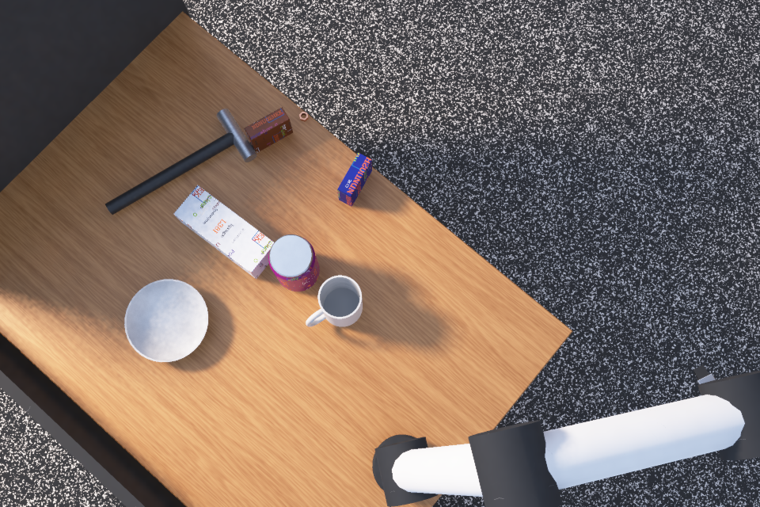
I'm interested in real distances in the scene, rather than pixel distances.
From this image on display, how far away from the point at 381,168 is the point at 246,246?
1033 mm

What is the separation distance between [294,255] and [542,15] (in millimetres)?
1548

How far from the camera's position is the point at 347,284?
141.8 cm

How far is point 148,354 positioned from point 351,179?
1.589 feet

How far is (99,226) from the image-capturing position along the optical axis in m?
1.484

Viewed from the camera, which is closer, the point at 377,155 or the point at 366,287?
the point at 366,287

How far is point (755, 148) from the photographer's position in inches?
94.92

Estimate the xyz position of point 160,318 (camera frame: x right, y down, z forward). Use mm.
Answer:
(-406, 119, 1443)

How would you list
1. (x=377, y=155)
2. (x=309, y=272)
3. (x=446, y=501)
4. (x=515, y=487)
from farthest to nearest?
(x=377, y=155) → (x=446, y=501) → (x=309, y=272) → (x=515, y=487)

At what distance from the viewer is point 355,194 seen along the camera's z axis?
1.461 m

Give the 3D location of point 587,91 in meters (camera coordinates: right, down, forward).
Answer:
(0.649, -0.508, 2.446)

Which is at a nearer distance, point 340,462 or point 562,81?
point 340,462

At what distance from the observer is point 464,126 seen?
7.933 feet

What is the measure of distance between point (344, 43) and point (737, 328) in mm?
1470

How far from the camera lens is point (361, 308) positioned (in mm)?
1405

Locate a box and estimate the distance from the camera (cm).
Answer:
(355,179), 143.5 cm

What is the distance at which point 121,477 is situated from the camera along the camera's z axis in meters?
1.319

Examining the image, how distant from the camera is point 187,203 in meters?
1.430
